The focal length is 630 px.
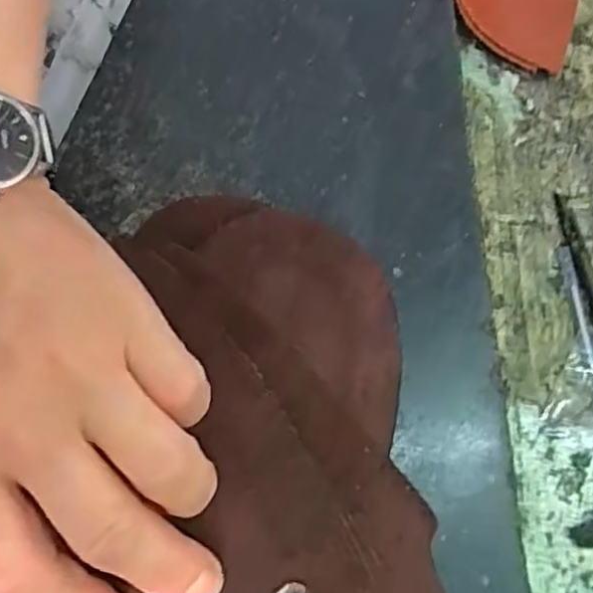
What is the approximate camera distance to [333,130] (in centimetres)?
23.6

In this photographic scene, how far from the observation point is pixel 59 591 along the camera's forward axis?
178 mm

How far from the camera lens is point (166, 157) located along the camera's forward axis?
23.6 centimetres

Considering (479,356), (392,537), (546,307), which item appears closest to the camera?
(392,537)

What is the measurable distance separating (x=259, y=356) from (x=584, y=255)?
14.0 centimetres

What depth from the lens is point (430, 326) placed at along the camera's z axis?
0.734 feet

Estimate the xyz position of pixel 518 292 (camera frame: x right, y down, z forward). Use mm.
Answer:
(90, -2, 254)

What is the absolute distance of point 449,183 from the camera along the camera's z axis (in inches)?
9.10

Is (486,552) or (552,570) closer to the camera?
(486,552)

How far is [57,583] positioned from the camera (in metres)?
0.177

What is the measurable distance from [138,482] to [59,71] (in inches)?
5.64

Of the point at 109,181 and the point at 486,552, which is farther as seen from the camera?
the point at 109,181

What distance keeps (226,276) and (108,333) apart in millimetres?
56

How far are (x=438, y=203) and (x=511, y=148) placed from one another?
0.058m

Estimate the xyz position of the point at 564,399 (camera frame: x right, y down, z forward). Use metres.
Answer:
(0.103, 0.039, 0.245)

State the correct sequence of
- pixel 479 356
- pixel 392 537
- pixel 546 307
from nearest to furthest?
pixel 392 537 → pixel 479 356 → pixel 546 307

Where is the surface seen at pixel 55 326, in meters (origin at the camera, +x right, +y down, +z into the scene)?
(-0.062, 0.007, 0.168)

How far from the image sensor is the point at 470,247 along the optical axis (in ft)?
0.748

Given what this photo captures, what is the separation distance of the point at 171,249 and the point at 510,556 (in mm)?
151

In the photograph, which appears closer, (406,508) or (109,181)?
(406,508)

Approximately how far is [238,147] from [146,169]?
0.115ft

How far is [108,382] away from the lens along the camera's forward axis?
0.169 meters

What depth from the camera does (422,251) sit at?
227 mm
